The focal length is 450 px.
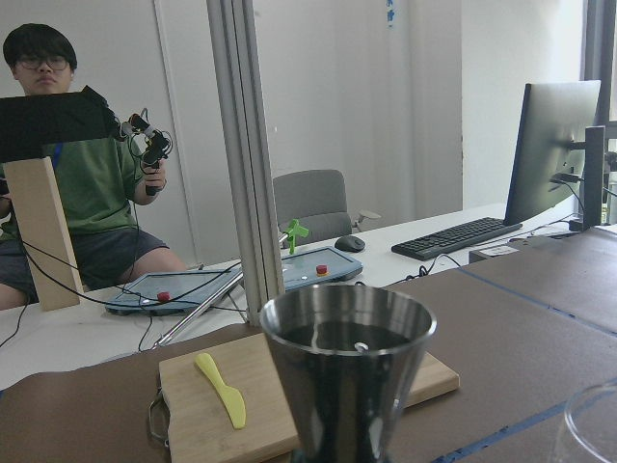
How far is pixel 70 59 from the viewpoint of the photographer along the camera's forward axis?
1535mm

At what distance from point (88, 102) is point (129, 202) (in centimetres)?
60.4

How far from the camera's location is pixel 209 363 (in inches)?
23.73

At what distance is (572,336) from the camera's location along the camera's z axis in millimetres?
618

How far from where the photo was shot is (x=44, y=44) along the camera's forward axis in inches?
58.04

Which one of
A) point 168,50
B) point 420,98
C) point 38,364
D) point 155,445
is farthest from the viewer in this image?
point 420,98

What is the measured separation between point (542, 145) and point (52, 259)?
1.243 metres

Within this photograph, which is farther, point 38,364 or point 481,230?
point 481,230

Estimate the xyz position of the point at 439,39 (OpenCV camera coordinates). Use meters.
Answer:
(0.702, -1.052, 2.417)

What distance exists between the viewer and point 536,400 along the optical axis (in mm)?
497

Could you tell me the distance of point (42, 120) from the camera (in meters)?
1.095

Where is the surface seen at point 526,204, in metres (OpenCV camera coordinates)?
(0.515, -0.071, 1.059)

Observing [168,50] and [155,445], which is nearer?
[155,445]

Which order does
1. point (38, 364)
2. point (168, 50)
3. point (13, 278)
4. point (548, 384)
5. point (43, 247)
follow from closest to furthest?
point (548, 384) < point (38, 364) < point (43, 247) < point (13, 278) < point (168, 50)

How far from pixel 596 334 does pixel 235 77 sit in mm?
619

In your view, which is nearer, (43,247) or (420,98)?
(43,247)

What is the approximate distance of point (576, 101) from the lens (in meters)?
1.118

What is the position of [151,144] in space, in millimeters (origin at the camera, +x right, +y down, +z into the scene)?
(-438, -251, 1251)

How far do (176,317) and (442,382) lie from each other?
2.298 feet

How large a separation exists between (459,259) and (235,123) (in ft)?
2.475

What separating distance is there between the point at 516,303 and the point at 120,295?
930 millimetres

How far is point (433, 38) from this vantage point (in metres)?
2.444

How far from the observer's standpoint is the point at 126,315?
1099 millimetres
